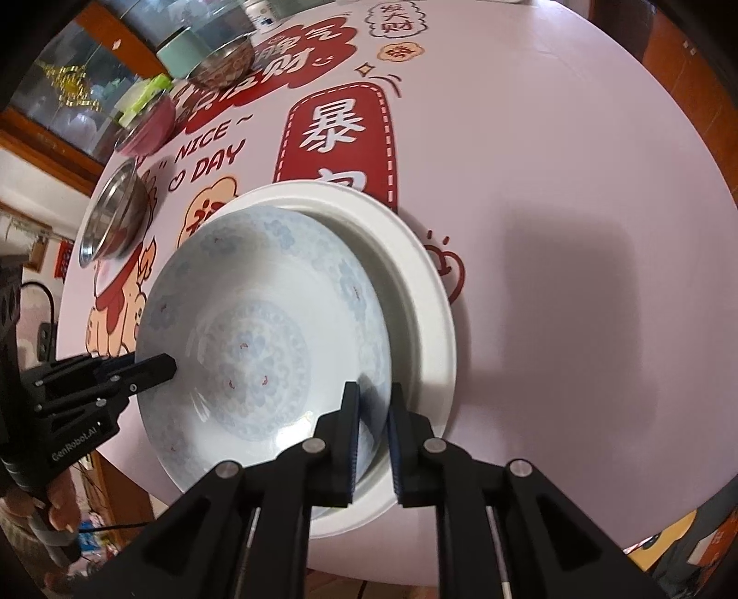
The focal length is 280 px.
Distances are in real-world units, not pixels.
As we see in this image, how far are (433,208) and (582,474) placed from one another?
0.606ft

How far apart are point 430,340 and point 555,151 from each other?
0.169 metres

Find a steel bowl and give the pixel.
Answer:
[112,212]

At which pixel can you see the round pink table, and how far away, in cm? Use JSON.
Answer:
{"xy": [553, 184], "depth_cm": 14.2}

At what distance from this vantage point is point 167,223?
227 millimetres

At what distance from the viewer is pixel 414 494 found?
0.065m

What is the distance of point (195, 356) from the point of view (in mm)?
163

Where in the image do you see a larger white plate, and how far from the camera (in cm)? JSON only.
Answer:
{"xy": [415, 276], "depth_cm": 13.4}

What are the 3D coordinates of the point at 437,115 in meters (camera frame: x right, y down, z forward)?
(0.052, -0.155, 0.172)

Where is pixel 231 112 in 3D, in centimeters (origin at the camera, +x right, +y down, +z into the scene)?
(-17.0, -25.1, 24.5)

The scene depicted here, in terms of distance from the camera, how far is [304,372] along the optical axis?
0.145 m

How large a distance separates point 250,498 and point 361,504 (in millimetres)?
78

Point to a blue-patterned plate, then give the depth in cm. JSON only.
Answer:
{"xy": [258, 341], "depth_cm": 15.5}

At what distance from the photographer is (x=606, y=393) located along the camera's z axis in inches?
4.48

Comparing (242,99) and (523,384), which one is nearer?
(523,384)

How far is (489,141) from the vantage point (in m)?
0.158

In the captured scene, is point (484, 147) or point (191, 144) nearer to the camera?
point (484, 147)

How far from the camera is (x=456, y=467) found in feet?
0.219

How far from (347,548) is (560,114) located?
1.177 feet

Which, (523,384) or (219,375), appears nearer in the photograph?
(523,384)

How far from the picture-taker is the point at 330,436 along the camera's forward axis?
0.284 feet
